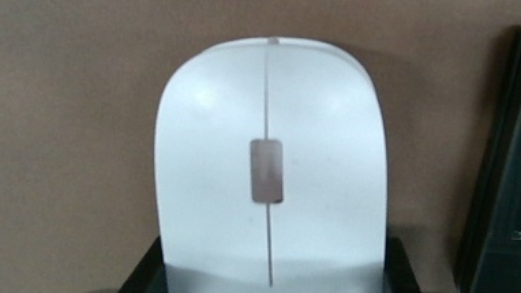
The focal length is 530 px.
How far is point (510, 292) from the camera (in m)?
0.144
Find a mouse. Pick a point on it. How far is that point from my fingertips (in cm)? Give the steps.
Where the fingertips would meet: at (278, 281), depth ≈ 16.4 cm
Mouse: at (272, 188), depth ≈ 13.0 cm
Ahead = object depth - fingertip depth = 13.0 - 16.4 = -3.4 cm
Right of the fingertips ≈ 0.1 cm
Down from the fingertips ≈ -3.6 cm
Straight-line distance = sqrt(ahead^2 + right^2 + down^2) = sqrt((-3.4)^2 + 0.1^2 + (-3.6)^2) = 5.0 cm
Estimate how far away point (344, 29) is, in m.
0.140
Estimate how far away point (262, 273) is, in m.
0.135
